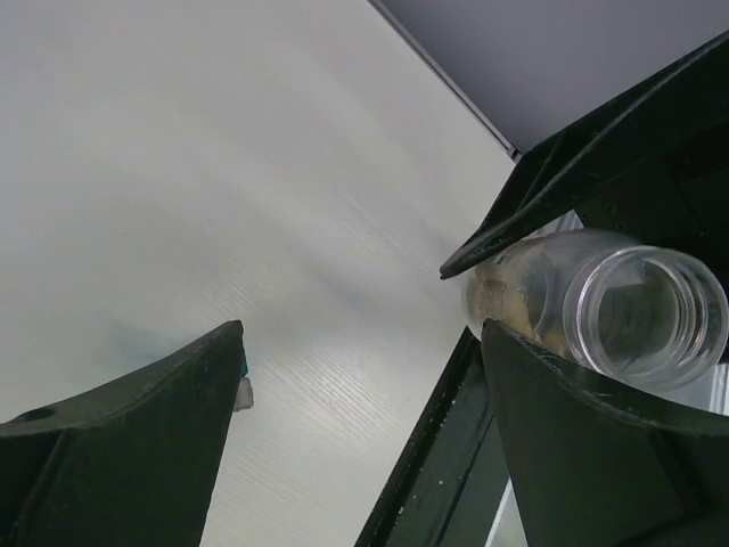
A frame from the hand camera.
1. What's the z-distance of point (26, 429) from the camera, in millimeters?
64 millimeters
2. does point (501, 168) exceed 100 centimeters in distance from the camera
no
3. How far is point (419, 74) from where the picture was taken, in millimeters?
650 millimeters
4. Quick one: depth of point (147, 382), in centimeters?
9.3 centimeters
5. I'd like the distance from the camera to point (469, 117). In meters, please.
0.683 meters
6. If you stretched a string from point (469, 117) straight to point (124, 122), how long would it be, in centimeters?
47.8 centimeters
